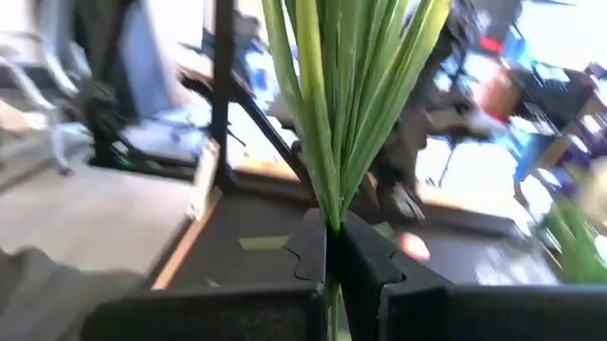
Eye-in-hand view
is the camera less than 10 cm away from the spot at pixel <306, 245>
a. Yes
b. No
a
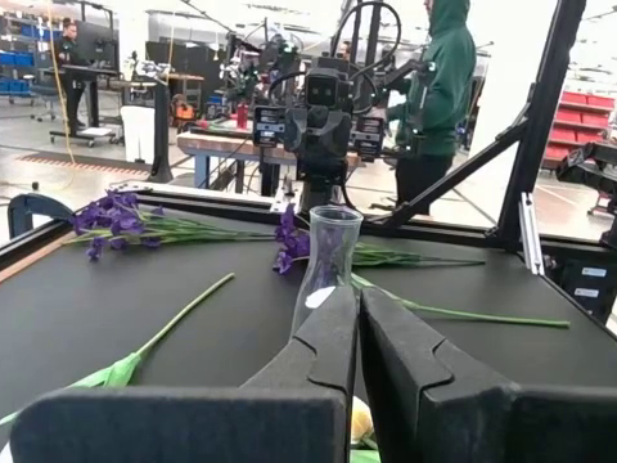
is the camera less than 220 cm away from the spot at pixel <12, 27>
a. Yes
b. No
b
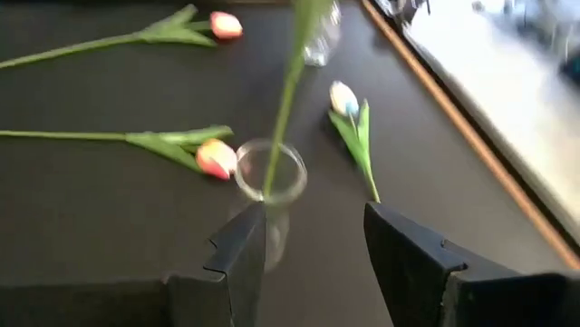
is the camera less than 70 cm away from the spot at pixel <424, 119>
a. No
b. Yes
b
